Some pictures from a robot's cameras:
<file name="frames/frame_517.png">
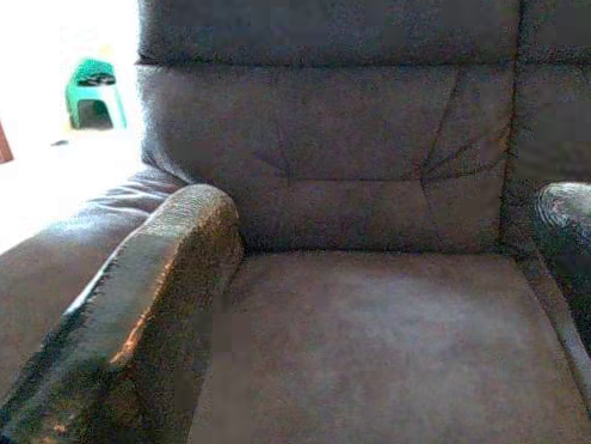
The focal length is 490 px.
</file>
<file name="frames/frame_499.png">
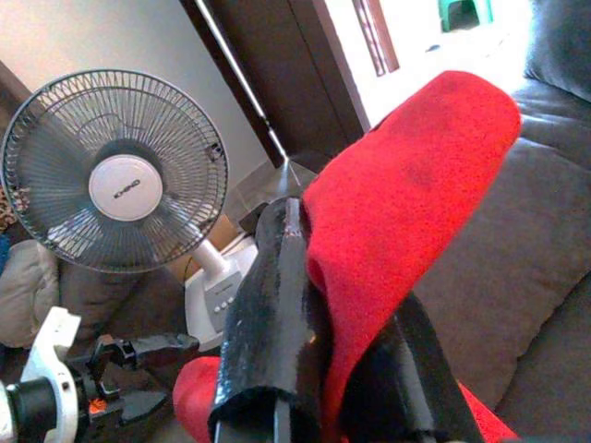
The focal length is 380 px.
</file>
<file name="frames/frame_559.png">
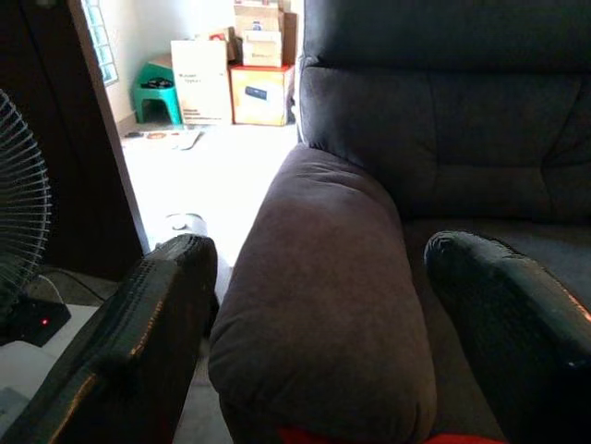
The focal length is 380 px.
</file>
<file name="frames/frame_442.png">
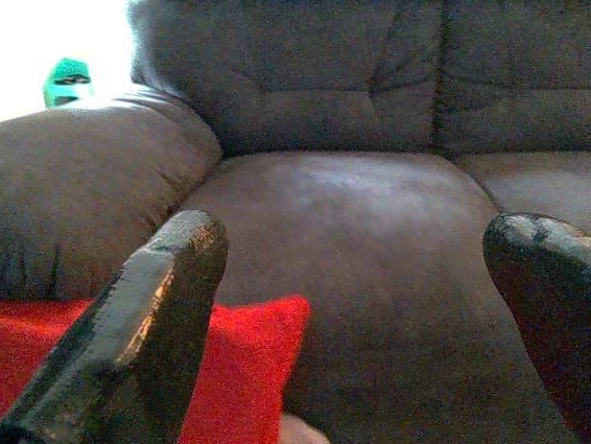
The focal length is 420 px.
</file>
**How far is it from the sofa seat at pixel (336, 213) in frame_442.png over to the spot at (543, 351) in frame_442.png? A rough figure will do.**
Approx. 47 cm.

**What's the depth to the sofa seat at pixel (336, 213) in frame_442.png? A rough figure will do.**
Approx. 55 cm.

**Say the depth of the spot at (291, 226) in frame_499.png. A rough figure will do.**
Approx. 7 cm.

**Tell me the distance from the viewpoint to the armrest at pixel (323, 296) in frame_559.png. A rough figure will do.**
Approx. 43 cm.

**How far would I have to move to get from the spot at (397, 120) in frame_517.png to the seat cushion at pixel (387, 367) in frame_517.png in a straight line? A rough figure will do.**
Approx. 39 cm.

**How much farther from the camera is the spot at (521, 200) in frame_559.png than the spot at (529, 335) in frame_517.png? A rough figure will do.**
20 cm.

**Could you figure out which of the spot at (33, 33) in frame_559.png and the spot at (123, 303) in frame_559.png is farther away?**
The spot at (33, 33) in frame_559.png.

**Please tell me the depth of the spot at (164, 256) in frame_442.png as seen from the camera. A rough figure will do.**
Approx. 7 cm.

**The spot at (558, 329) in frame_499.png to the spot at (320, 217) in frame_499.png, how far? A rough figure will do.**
Approx. 43 cm.

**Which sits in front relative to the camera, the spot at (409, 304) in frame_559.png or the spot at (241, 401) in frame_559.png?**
The spot at (241, 401) in frame_559.png.

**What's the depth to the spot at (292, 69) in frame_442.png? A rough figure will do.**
Approx. 82 cm.

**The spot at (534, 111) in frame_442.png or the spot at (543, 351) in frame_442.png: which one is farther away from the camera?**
The spot at (534, 111) in frame_442.png.

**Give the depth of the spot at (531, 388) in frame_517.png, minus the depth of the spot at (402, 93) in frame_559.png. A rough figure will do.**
-23 cm.

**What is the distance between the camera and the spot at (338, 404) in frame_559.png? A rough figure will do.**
Approx. 37 cm.

